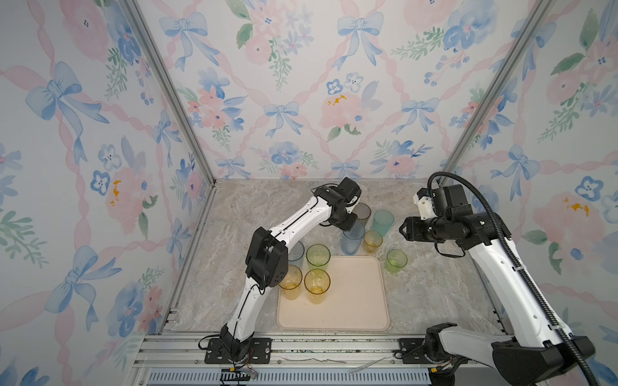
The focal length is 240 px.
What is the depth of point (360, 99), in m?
0.967
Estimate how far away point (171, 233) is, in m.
0.931
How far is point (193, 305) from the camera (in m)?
0.849
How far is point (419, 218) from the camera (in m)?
0.652
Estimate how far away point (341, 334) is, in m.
0.804
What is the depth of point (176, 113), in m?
0.954
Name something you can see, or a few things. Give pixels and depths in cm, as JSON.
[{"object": "tall green plastic cup", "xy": [320, 254], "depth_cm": 80.8}, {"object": "small green plastic cup", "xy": [396, 259], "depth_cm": 95.1}, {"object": "teal plastic cup", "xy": [383, 219], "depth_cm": 97.0}, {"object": "aluminium front rail frame", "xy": [312, 359], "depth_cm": 74.4}, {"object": "beige plastic tray", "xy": [357, 298], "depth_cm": 86.8}, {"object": "small yellow plastic cup", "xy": [372, 239], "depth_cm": 100.2}]
